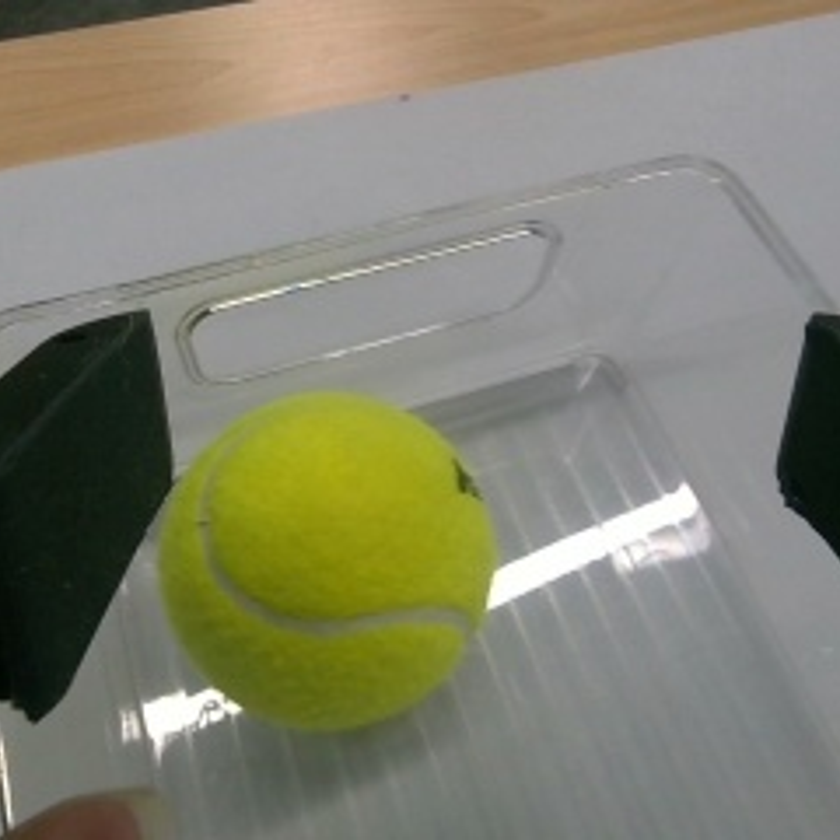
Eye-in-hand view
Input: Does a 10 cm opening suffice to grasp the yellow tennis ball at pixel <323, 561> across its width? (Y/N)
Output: Y
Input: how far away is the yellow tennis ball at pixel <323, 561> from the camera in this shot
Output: It's roughly 12.7 cm from the lens.
